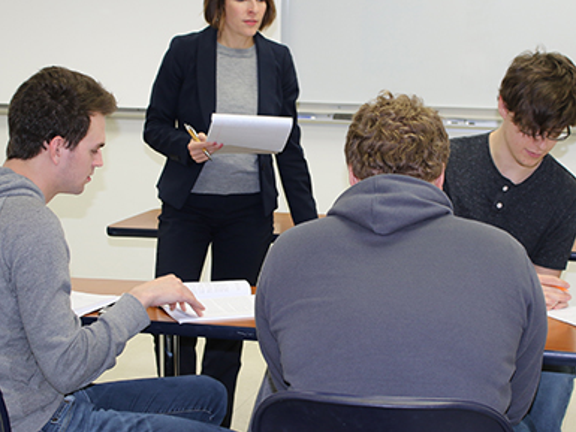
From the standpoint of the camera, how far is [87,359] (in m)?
1.25

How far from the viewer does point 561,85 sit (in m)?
1.68

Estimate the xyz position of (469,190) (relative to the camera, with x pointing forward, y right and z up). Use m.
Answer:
(1.96, 0.52, 0.07)

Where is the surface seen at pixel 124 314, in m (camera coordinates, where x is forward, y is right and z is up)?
(1.39, -0.33, -0.20)

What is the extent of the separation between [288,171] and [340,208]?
1.40m

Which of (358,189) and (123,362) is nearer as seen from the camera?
(358,189)

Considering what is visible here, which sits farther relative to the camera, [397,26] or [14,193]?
[397,26]

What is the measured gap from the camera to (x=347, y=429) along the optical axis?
93cm

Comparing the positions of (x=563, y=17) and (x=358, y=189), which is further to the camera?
(x=563, y=17)

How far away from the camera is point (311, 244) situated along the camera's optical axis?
42.2 inches

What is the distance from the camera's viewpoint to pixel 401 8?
3.53m

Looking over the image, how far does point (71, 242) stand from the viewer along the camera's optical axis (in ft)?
13.9

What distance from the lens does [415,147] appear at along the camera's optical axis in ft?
3.87

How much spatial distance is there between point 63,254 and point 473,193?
47.3 inches

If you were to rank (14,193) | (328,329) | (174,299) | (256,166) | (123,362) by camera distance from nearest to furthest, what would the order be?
(328,329) < (14,193) < (174,299) < (256,166) < (123,362)

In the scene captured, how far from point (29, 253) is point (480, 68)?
9.38 feet

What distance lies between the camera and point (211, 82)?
2.29 metres

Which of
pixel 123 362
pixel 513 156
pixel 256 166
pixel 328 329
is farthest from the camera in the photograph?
pixel 123 362

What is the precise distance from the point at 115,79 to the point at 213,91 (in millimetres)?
1827

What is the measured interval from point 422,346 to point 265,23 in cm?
163

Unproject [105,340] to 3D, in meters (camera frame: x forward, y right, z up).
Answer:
(1.31, -0.35, -0.24)

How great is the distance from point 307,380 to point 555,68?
1.13 metres

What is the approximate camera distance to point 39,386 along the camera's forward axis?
1269 millimetres
